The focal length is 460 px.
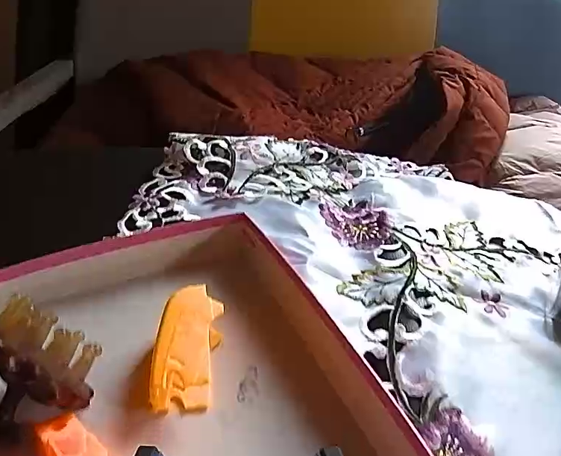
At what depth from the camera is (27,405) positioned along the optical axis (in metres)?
0.185

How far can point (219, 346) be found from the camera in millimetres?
247

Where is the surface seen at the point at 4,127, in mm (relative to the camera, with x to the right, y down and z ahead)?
(-455, -197, 670)

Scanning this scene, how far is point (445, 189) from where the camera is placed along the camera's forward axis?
1.525 feet

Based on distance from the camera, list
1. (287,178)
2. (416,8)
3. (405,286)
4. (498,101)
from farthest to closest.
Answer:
(416,8)
(498,101)
(287,178)
(405,286)

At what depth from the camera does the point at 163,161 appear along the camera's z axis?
0.446 m

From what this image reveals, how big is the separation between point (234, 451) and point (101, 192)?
0.915ft

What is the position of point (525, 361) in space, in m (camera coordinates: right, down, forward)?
(0.168, 0.080, 0.270)

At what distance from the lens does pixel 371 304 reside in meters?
0.303

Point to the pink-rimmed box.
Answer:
(322,307)

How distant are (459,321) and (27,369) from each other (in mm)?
261

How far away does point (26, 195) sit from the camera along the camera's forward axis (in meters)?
0.384

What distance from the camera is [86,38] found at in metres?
0.911

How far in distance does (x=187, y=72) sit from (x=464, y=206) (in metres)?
0.532

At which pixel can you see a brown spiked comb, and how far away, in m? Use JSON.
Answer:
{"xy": [31, 367], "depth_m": 0.162}

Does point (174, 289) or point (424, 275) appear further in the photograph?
point (424, 275)

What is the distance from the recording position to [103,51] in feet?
3.021

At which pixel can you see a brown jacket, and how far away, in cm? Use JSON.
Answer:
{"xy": [286, 98], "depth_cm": 74.9}

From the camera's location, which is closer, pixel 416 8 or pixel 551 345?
pixel 551 345

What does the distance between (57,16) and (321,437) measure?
1.099 metres
